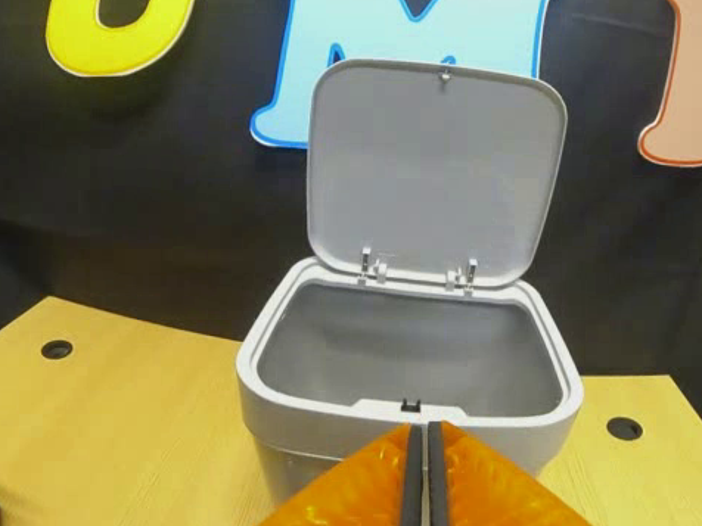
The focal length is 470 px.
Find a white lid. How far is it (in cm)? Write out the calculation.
Pixel: (437, 149)
Edge pixels: (309, 162), (553, 183)
Apparent size = √((553 − 309)² + (183 − 162)²) = 245 px
Physical size ≈ 18.8 cm
Depth = focal length × physical size ÷ apparent size = 470 × 18.8 ÷ 245 = 36.1 cm
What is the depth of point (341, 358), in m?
0.426
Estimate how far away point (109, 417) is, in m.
0.441
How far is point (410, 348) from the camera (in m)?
0.418
